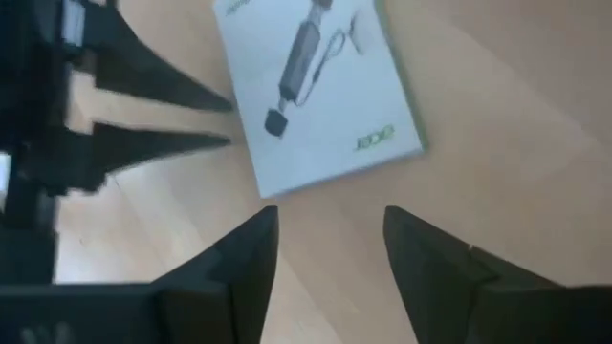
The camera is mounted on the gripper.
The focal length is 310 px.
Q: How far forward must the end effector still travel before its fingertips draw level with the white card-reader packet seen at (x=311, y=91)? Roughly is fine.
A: 0.06 m
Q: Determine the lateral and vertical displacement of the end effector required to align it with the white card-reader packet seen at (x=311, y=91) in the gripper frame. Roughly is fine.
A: left 0.01 m; up 0.04 m
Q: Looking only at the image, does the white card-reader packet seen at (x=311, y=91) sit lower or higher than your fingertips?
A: higher
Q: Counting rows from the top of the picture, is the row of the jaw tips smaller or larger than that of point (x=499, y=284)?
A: smaller
